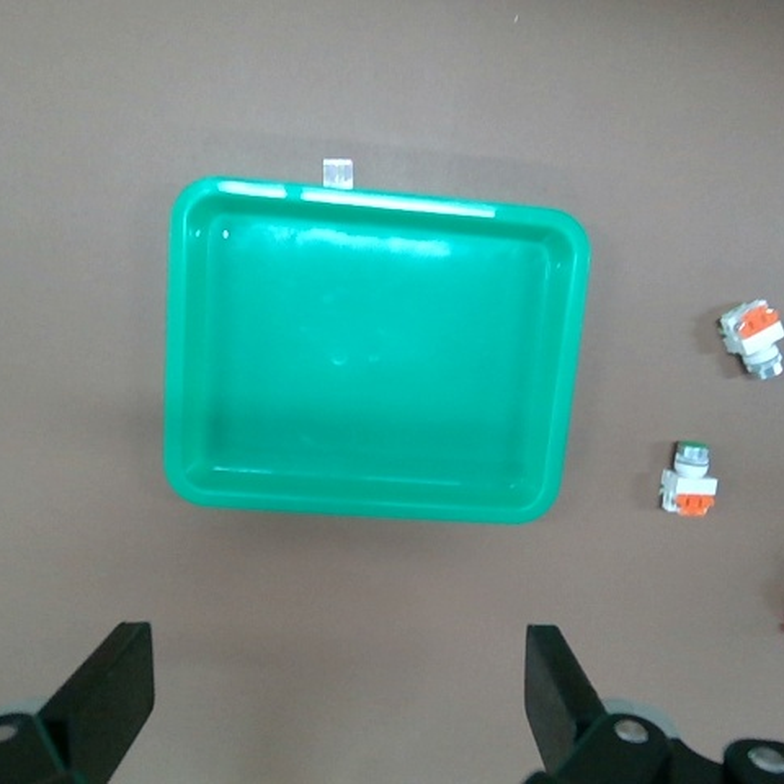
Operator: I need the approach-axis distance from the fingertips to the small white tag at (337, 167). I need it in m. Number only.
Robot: 0.366
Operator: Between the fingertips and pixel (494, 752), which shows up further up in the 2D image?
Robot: the fingertips
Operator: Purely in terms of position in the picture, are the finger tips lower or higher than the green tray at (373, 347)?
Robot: lower
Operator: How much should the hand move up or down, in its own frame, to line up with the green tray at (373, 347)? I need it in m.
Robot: up 0.073
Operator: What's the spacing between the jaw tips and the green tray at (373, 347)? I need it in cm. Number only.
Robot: 38.8
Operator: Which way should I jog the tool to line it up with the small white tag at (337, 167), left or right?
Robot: left
